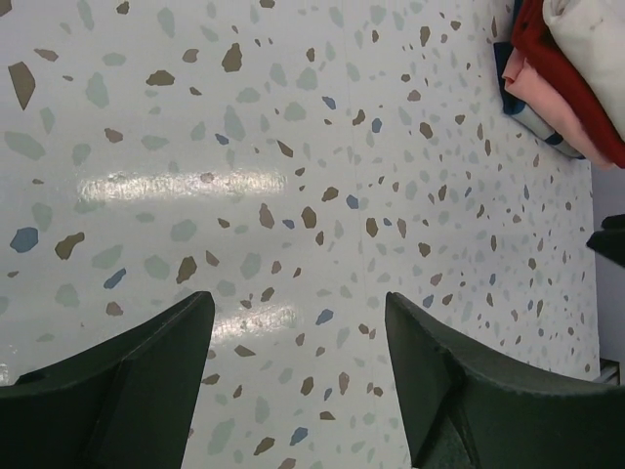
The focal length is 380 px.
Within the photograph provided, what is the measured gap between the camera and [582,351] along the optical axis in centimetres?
61.6

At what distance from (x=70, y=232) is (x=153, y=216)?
0.162 feet

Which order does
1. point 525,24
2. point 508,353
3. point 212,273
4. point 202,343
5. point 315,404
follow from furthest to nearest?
point 508,353 > point 525,24 > point 315,404 > point 212,273 > point 202,343

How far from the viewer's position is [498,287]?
48.4 cm

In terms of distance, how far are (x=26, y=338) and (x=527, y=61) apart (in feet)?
1.803

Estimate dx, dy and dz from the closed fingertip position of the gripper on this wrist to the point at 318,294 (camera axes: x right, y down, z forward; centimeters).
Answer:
(0.8, 2.5, 18.6)

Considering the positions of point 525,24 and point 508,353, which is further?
point 508,353

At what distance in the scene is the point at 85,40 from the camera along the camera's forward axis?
0.774 feet

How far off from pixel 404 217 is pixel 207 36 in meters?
0.240

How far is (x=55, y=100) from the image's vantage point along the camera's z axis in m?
0.228

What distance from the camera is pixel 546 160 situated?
549 mm

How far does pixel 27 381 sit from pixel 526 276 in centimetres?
56.8

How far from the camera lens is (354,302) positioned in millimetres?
356

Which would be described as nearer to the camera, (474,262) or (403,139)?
(403,139)

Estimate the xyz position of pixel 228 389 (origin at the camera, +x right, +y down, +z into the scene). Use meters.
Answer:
(-0.069, 0.115, 0.288)

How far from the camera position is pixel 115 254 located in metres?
0.247

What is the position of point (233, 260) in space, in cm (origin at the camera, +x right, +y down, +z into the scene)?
(-6.5, 1.7, 29.1)

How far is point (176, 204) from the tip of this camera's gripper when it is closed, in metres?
0.158

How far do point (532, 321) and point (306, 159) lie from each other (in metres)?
0.417

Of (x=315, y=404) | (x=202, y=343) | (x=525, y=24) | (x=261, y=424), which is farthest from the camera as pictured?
(x=525, y=24)

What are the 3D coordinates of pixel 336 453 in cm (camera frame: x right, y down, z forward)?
(1.6, 19.7, 34.5)

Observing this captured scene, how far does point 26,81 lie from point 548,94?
0.521 metres

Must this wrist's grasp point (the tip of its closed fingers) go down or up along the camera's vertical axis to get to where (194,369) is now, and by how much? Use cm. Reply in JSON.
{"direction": "down", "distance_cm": 1.9}

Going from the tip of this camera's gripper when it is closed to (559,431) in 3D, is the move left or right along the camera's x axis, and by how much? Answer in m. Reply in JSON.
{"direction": "right", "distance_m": 0.039}

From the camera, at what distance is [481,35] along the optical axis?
0.463 metres

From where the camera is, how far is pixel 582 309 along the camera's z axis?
61.6cm

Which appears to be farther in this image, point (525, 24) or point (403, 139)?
point (525, 24)
